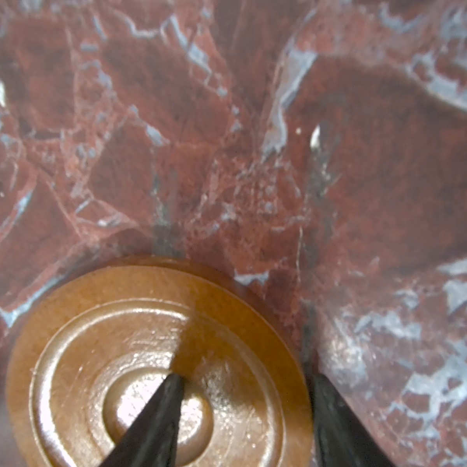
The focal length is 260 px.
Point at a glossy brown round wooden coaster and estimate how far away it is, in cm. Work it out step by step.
Position in the image: (141, 320)
Edges: (10, 362), (297, 362)
Apparent size = 297 - 10 = 287 px
Real size: about 9.8 cm
Depth = focal length * real size / apparent size = 260 * 9.8 / 287 = 8.9 cm
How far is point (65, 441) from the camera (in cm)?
9.6
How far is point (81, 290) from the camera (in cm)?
8.3
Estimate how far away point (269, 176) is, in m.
0.084
